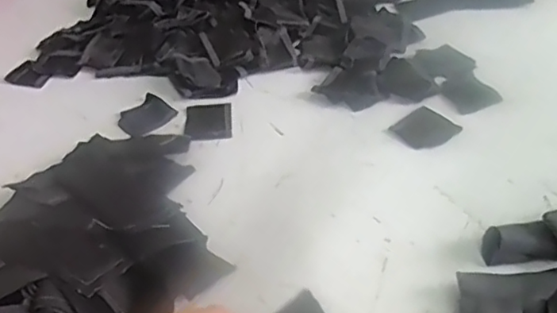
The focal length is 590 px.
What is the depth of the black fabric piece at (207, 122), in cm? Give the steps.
Edge pixels: (185, 122), (231, 122)
True span ≈ 4.7 cm
Apparent span = 231 − 185 = 46 px
Depth = focal length × true span / apparent span = 590 × 4.7 / 46 = 60.3 cm
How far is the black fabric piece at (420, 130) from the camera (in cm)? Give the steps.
Edge pixels: (388, 130), (462, 128)
True span ≈ 7.2 cm
Apparent span = √((462 − 388)² + (130 − 128)²) = 74 px
Depth = focal length × true span / apparent span = 590 × 7.2 / 74 = 57.4 cm
